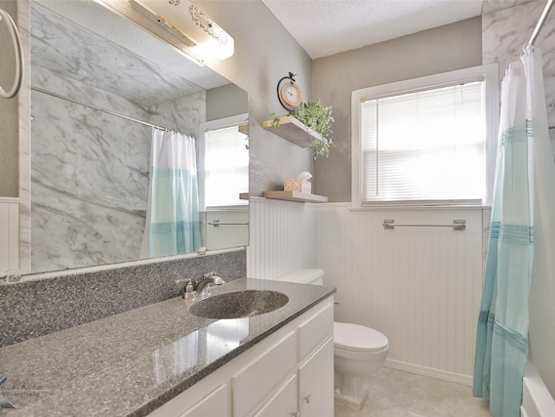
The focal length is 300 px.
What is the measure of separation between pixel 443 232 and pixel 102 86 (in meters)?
2.22

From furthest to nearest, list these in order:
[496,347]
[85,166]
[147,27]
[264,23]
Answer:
[264,23] → [496,347] → [147,27] → [85,166]

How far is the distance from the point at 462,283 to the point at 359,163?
1.17 meters

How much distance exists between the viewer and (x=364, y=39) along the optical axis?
2.39m

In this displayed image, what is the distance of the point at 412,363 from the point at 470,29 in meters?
2.49

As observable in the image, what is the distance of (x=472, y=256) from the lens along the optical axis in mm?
2073

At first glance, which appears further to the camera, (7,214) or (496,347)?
(496,347)

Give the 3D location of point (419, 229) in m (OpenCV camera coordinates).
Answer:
(1.08, 0.16, 2.24)

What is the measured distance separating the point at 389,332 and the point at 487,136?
5.27 feet

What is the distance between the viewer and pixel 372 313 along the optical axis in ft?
7.91

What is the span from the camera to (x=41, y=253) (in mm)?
897

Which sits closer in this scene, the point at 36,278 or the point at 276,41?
the point at 36,278

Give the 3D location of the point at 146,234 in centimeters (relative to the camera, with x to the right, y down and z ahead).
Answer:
(-52, 11, 121)

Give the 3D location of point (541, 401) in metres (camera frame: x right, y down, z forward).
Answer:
(1.13, 0.83, 1.26)

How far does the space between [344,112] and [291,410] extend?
7.18ft

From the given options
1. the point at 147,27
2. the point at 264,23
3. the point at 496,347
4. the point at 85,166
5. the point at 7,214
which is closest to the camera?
the point at 7,214

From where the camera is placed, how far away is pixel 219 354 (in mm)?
777

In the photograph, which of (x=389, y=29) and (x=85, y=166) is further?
(x=389, y=29)

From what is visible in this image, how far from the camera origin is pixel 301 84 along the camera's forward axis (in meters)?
2.51

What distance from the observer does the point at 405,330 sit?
7.51 feet

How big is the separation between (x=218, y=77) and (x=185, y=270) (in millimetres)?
999

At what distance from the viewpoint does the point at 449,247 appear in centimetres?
214

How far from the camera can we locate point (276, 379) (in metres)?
1.04
